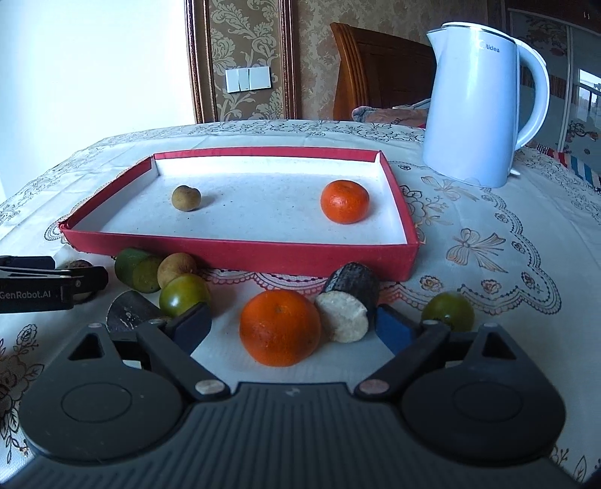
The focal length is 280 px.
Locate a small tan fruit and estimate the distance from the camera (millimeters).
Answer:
(185, 198), 268 millimeters

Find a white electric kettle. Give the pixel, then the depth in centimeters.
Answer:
(476, 100), 27.9 centimeters

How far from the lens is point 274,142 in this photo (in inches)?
18.19

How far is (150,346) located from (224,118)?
3.307ft

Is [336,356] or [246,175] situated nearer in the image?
[336,356]

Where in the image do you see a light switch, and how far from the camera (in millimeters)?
[245,79], 897 millimeters

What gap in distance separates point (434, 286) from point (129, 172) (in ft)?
1.191

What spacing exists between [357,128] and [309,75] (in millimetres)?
693

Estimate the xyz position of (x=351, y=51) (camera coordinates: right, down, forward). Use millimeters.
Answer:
(259, -805, 1000)

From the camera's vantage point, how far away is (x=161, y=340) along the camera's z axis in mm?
74

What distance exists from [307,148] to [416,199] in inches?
5.60

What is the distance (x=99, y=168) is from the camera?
44.9cm

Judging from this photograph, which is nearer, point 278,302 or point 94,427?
point 94,427

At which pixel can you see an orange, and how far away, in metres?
(345,201), 0.233 metres

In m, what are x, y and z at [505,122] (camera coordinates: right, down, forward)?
(0.293, -0.159, 0.276)

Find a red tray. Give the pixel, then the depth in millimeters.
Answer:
(240, 255), 190 millimeters

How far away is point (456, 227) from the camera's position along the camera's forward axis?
24.1 centimetres

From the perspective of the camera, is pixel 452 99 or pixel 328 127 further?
pixel 328 127

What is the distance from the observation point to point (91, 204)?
0.255 metres

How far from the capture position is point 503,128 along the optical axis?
0.281m

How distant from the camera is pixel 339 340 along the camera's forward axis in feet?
0.488

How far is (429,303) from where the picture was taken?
0.146 metres
